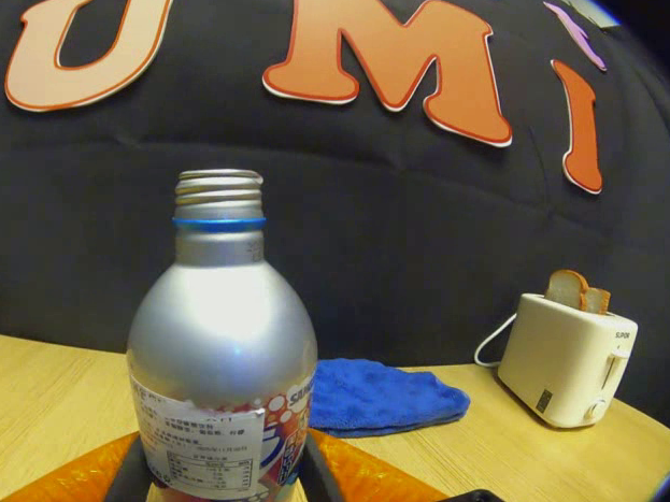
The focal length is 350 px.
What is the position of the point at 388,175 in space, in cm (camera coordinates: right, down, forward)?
(7.1, -10.4, 41.5)

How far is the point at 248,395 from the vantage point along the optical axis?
0.081m

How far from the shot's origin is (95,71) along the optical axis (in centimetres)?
30.2

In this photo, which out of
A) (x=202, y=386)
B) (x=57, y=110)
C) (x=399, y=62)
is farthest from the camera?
(x=399, y=62)

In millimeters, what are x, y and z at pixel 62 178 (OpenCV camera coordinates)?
(-306, -110, 303)

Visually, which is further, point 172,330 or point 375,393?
point 375,393

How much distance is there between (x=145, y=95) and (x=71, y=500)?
42.6 centimetres

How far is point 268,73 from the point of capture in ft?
1.162

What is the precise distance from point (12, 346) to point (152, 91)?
1.381ft

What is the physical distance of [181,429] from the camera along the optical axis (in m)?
0.078

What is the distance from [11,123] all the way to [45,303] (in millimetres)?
293

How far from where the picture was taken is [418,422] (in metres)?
0.303

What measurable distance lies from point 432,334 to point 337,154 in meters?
0.321

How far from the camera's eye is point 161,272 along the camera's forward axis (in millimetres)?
358

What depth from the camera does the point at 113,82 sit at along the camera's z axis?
0.307m

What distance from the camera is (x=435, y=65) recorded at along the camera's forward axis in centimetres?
40.3

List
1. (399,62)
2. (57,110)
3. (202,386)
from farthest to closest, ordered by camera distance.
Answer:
1. (399,62)
2. (57,110)
3. (202,386)

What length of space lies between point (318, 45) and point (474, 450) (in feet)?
1.760

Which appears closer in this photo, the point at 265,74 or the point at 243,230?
the point at 243,230

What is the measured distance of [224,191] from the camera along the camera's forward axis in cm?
9.0

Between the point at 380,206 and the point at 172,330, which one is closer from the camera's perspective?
the point at 172,330

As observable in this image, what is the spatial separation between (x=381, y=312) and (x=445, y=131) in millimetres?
287

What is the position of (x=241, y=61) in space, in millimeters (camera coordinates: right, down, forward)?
(-88, -262, 348)
